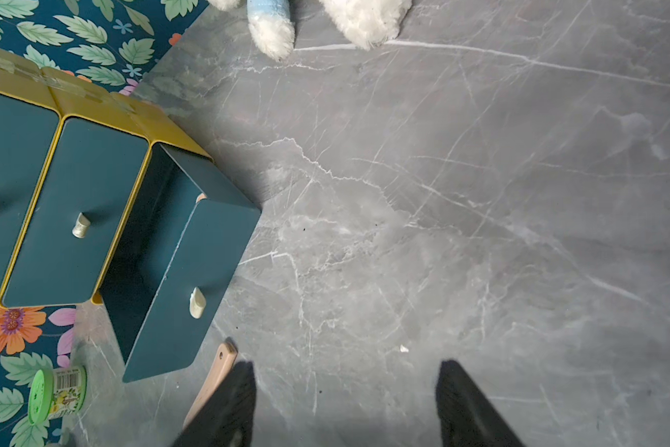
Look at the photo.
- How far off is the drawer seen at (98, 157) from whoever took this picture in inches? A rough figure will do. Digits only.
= 13
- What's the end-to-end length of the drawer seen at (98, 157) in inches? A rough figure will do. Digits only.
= 7
